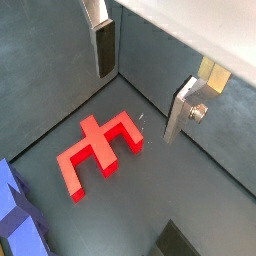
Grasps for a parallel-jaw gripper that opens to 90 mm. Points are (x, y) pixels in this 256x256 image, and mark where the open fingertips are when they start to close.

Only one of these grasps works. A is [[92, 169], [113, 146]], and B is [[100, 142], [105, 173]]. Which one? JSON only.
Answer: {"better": "A", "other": "too_narrow"}

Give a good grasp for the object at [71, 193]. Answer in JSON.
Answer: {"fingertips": [[85, 168], [116, 141]]}

